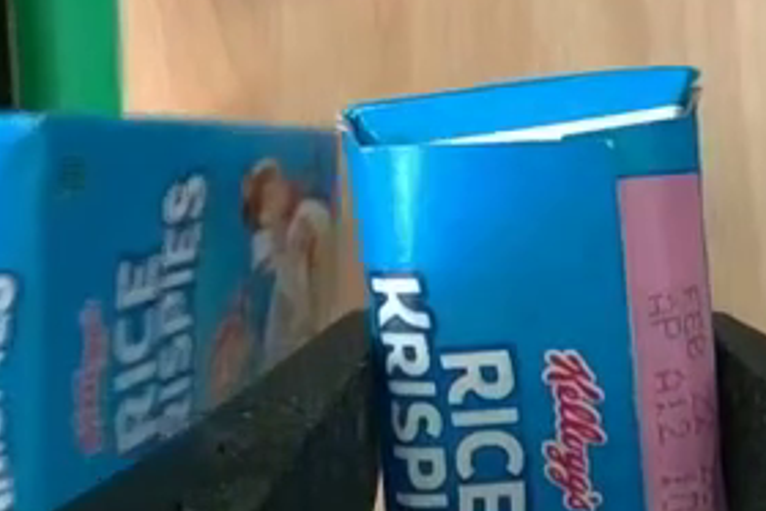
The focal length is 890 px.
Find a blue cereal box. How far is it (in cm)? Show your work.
Location: (526, 181)
Endpoints: (382, 397), (712, 370)
Size in pixels = √((712 - 382)² + (397 - 370)²) = 331 px
Real size ≈ 3.4 cm
Depth = focal length × real size / size in pixels = 890 × 3.4 / 331 = 9.1 cm
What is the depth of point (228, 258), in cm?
16.7
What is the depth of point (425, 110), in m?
0.095
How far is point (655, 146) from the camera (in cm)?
8.7
